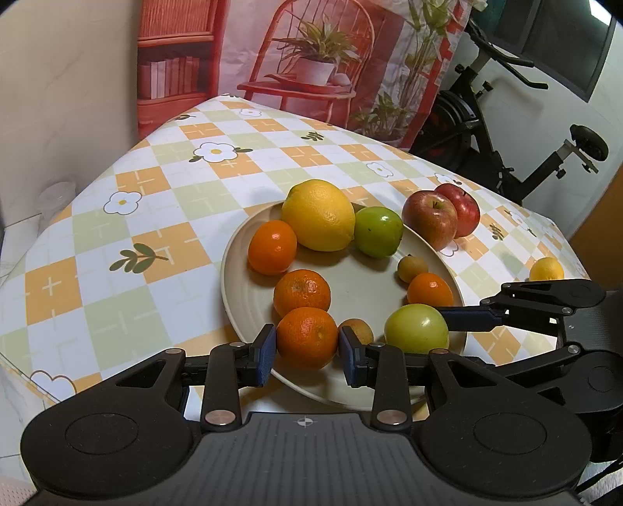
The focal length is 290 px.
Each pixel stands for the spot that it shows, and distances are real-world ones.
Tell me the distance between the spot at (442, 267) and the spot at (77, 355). roughly 304 mm
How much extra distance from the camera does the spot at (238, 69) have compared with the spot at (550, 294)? roughly 497 mm
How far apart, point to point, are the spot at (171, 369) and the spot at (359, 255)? roughly 208 mm
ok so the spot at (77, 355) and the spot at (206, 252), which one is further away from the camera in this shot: the spot at (206, 252)
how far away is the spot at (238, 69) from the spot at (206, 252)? roughly 669 mm
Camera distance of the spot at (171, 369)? roughly 83 mm
